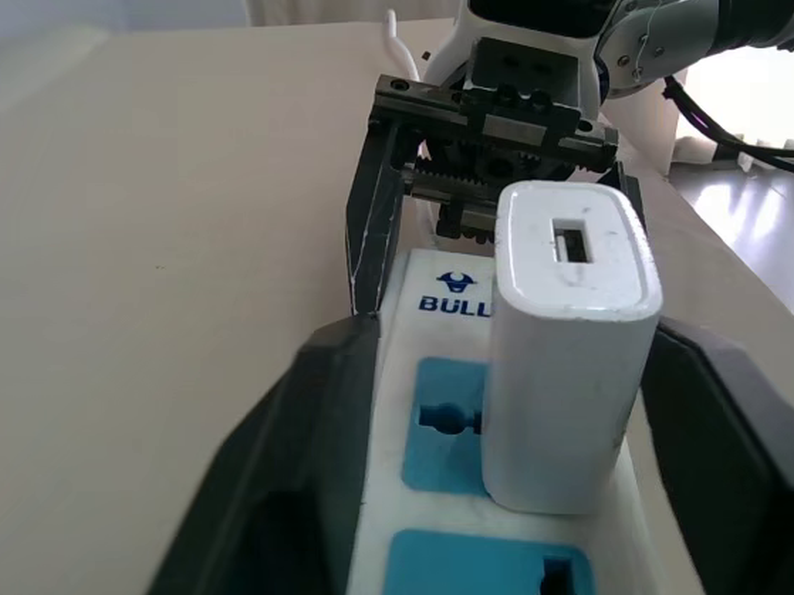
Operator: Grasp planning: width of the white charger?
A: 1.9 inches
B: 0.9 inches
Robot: B
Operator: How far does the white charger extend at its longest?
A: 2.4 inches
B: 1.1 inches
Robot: A
